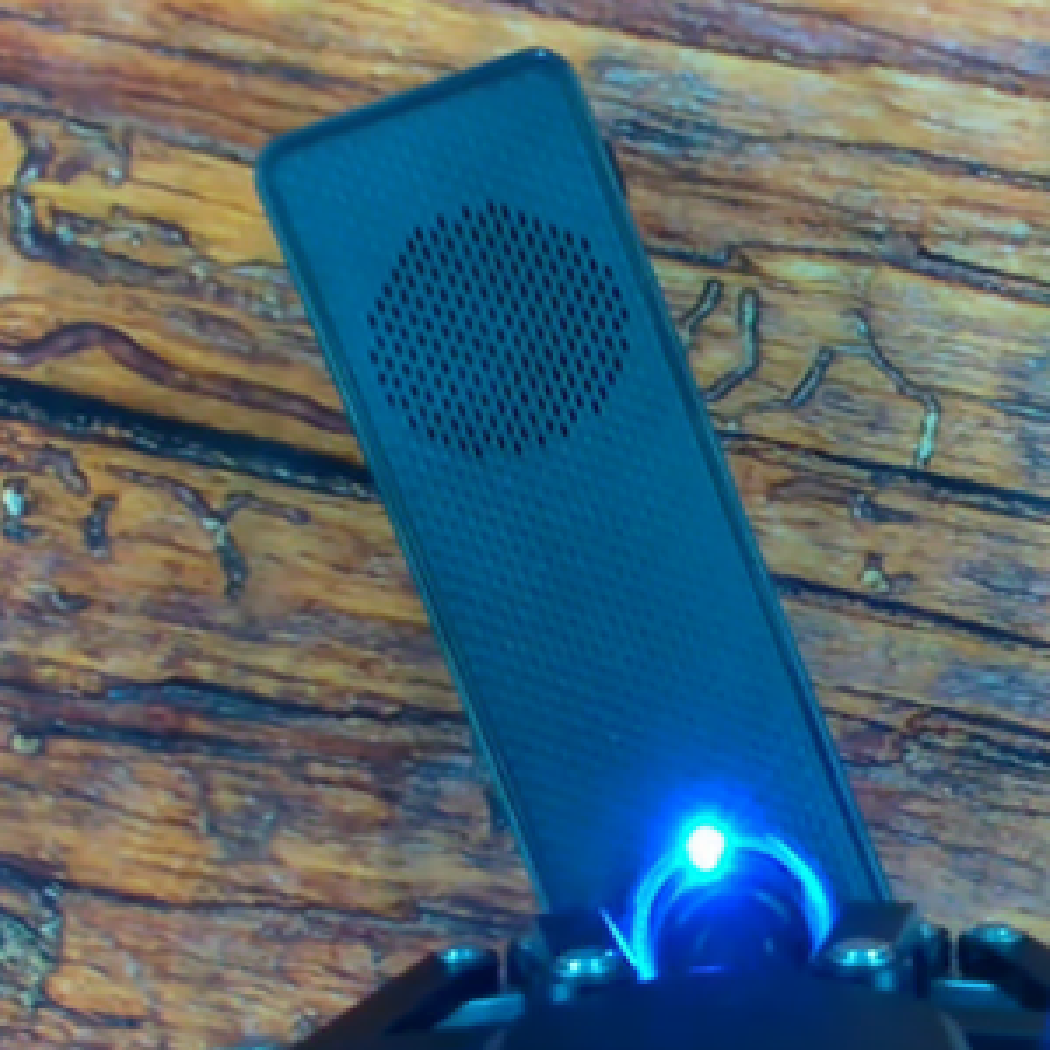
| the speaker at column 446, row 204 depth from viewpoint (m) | 0.274 |
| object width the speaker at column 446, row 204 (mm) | 57 |
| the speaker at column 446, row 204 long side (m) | 0.137 |
